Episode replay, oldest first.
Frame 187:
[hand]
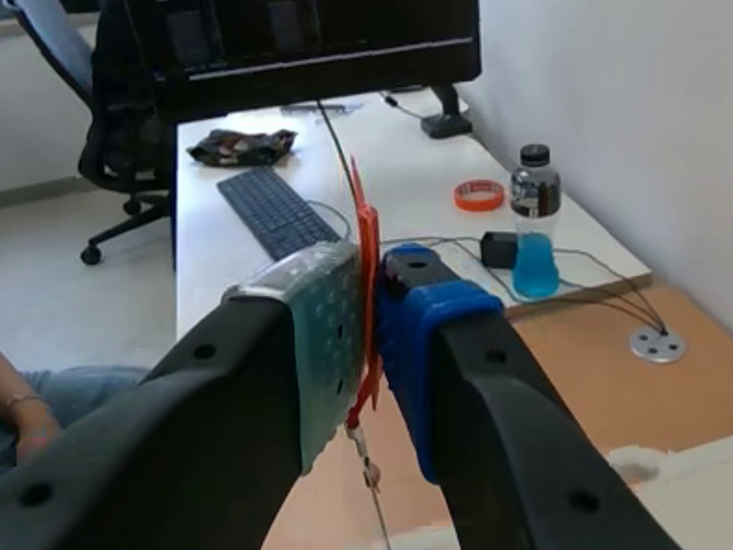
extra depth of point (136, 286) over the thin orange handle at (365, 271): 2.5 m
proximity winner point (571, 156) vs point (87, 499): Point (87, 499)
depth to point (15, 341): 2.4 m
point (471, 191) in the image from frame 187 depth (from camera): 1.3 m
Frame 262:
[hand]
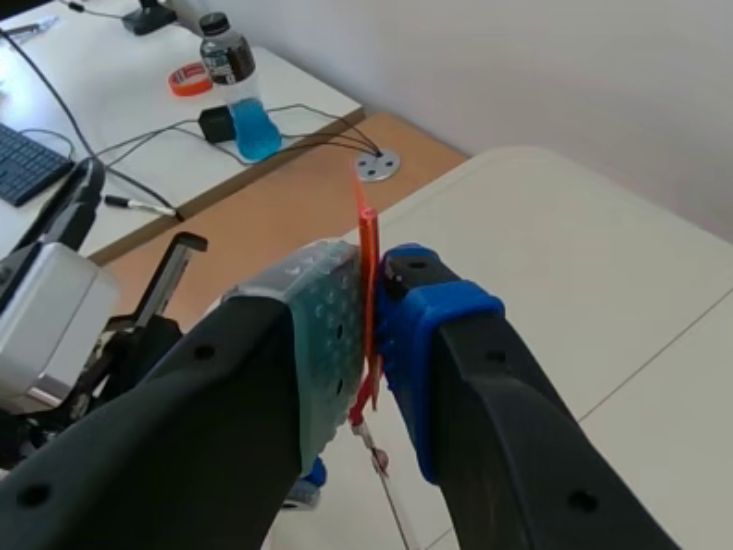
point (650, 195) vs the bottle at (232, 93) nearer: Point (650, 195)
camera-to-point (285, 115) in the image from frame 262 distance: 1.2 m
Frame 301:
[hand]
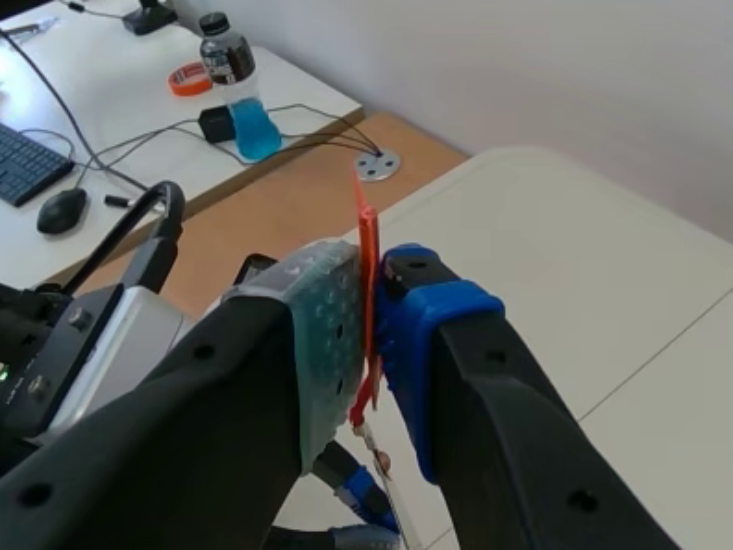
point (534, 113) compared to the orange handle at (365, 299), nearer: The orange handle at (365, 299)
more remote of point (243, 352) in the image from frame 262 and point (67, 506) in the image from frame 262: Point (243, 352) in the image from frame 262
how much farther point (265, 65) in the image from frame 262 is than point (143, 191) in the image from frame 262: 0.2 m
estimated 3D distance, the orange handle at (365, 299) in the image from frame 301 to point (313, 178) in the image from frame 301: 1.0 m
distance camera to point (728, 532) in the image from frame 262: 0.4 m
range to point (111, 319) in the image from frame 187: 2.5 m
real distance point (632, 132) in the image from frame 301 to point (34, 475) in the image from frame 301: 0.8 m
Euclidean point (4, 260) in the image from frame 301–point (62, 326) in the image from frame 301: 1.0 m
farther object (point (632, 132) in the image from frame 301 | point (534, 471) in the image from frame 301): Point (632, 132) in the image from frame 301
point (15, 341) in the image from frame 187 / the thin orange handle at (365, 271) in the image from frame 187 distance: 2.6 m
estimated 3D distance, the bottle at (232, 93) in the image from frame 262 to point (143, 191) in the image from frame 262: 0.2 m
